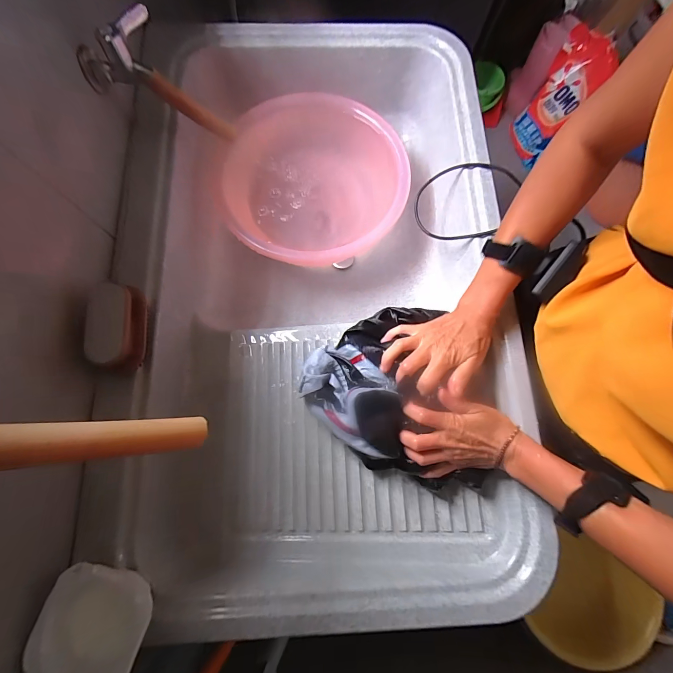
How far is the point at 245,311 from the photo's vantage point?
23.62 inches

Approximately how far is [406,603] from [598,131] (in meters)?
0.51

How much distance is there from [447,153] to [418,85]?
0.626 feet

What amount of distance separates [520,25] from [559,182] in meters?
1.73

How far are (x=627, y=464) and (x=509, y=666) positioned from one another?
662mm

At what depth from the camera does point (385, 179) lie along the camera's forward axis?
2.116 ft

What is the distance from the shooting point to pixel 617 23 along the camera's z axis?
130.3 cm

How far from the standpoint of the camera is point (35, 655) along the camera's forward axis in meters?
0.30

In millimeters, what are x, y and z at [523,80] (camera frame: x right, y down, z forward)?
(847, -1159, 1444)

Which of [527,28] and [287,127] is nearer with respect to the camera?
[287,127]

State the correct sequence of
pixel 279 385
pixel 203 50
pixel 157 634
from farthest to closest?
pixel 203 50, pixel 279 385, pixel 157 634

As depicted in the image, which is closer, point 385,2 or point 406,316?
point 406,316

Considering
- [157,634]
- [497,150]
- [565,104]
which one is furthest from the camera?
[497,150]

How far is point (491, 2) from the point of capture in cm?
127.0

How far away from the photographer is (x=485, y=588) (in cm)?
36.4

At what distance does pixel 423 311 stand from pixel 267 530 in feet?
1.24

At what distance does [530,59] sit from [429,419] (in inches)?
72.39

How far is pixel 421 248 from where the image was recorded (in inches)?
26.58

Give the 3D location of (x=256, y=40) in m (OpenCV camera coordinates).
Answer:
(-0.141, -0.522, 0.562)

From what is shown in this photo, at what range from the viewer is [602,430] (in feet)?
1.07

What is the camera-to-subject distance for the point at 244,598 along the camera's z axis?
1.194 feet

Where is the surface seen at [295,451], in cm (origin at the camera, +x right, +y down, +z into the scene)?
(-6.0, 16.8, 46.7)

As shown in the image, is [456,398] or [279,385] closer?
[456,398]
